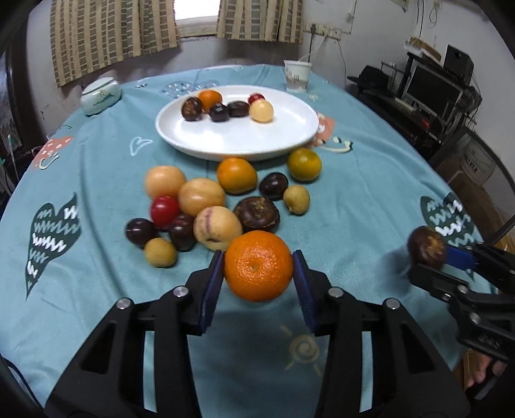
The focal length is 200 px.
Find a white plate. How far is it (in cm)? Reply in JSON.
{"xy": [249, 140], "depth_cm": 27.5}
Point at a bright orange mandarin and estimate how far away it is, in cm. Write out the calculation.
Pixel: (258, 258)
Edges: (224, 266), (292, 266)
Apparent span = 292 - 224 = 68 px
Real span ≈ 3.9 cm
Distance = focal length × real span / apparent span = 200 × 3.9 / 68 = 11.5 cm
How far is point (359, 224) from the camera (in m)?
0.194
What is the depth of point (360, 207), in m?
0.209
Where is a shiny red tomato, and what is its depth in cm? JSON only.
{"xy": [165, 209], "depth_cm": 16.6}
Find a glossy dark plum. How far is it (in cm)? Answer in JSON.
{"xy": [140, 230], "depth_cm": 15.2}
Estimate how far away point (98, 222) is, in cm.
17.3
